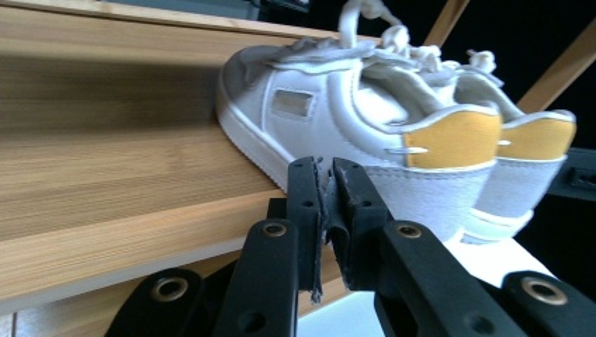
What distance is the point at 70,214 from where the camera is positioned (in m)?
0.113

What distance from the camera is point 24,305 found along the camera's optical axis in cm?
9.3

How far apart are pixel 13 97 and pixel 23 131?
26 millimetres

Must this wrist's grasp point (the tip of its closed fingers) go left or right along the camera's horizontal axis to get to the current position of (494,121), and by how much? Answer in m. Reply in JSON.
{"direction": "right", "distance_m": 0.055}

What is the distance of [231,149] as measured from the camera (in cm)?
16.5

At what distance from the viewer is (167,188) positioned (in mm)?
134

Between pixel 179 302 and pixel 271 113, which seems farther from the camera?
pixel 271 113

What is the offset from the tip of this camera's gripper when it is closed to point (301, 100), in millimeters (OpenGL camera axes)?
(-8, 33, -3)

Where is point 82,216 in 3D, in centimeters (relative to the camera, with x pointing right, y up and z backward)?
(-8.1, -1.8, -11.3)

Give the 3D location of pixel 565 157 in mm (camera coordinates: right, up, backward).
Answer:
(135, 5, -153)

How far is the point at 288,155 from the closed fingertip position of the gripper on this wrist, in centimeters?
2.3

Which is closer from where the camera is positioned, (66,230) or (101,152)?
(66,230)

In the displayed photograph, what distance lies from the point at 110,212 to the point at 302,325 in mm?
237

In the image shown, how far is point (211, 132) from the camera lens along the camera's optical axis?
0.558 ft

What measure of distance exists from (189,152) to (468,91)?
0.154 meters

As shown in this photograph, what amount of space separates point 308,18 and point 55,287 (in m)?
1.668

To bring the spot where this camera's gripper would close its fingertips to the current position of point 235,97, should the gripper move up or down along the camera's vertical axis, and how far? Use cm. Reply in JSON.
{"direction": "up", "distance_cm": 4.1}

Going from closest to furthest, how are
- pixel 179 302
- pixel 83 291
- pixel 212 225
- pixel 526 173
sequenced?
1. pixel 179 302
2. pixel 83 291
3. pixel 212 225
4. pixel 526 173

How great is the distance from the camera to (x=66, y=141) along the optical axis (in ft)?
0.448

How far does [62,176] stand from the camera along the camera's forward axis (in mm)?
123

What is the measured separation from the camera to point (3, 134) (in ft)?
0.423

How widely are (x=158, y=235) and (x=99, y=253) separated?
1.9 centimetres

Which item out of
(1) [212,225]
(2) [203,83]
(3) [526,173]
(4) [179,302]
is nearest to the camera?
(4) [179,302]

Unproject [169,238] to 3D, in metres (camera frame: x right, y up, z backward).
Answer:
(-0.048, -0.026, -0.114)

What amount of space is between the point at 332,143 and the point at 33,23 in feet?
0.703

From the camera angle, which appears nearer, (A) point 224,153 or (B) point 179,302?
(B) point 179,302

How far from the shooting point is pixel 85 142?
0.139 m
